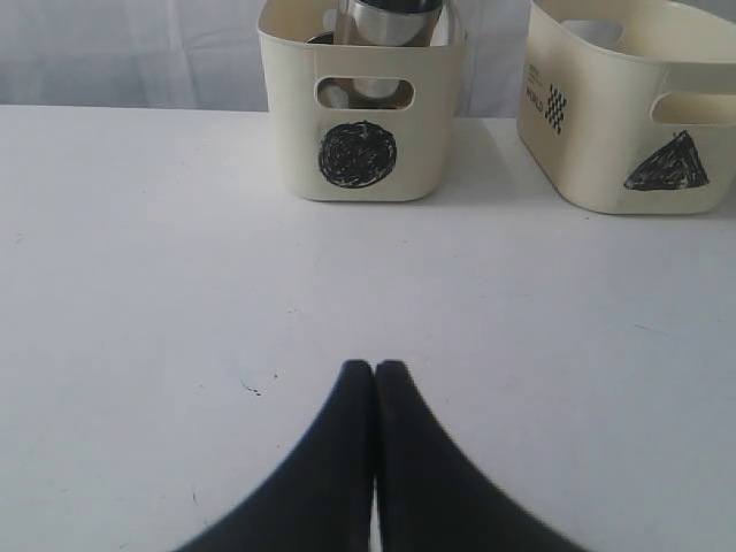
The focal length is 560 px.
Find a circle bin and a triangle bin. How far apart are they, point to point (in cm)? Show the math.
Circle bin: pixel (359, 115), depth ≈ 45.8 cm
Triangle bin: pixel (633, 115), depth ≈ 44.7 cm
Difference across the image ≈ 21.4 cm
Depth difference = 45.8 - 44.7 = 1.1 cm
Straight-line distance = √(difference across the image² + depth difference²) = √(21.4² + 1.1²) = 21.4 cm
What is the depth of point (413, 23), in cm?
41.8
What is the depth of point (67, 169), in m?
0.554
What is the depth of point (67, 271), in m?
0.418
